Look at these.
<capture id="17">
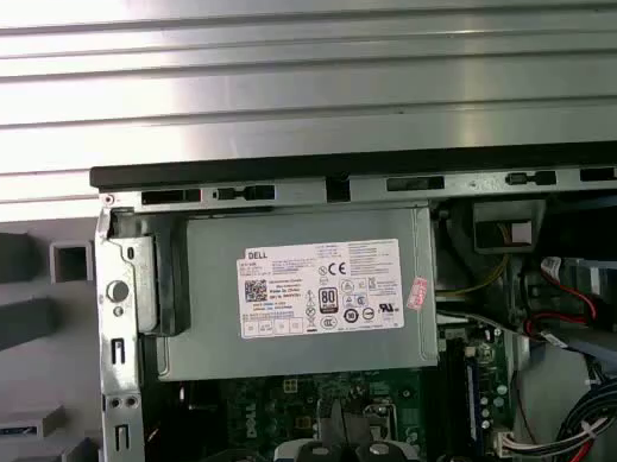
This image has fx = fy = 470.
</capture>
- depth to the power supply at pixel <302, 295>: 22.3 cm
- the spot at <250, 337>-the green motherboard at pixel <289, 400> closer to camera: The spot at <250, 337>
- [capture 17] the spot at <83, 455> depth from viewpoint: 34.5 cm
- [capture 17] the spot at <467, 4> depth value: 39.1 cm
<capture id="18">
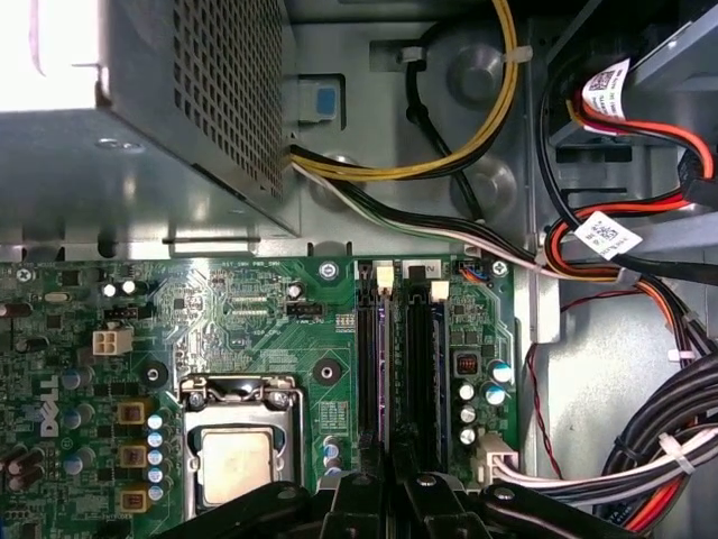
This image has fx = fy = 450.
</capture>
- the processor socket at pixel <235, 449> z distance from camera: 18.4 cm
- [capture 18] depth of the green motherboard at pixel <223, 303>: 19.2 cm
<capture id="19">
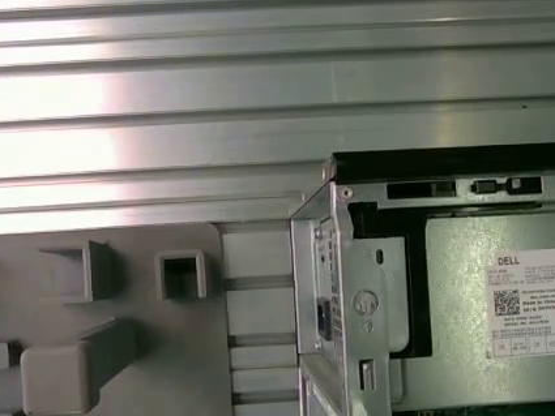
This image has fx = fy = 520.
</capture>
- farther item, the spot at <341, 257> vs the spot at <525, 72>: The spot at <525, 72>
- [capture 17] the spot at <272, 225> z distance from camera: 22.4 cm
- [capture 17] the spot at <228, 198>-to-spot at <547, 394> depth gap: 15.4 cm
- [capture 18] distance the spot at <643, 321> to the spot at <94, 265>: 24.8 cm
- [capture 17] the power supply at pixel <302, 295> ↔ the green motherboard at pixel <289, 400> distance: 16.8 cm
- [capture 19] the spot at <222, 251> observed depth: 35.9 cm
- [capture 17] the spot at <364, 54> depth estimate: 38.8 cm
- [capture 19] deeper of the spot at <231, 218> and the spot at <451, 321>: The spot at <231, 218>
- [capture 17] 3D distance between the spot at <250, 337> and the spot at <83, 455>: 21.8 cm
